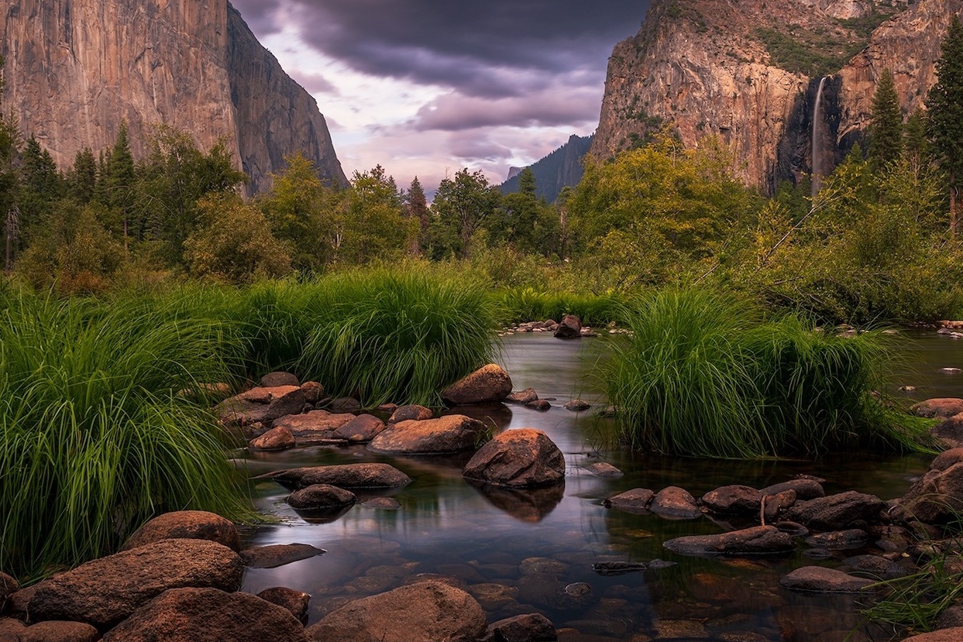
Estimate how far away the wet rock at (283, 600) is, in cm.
433.6
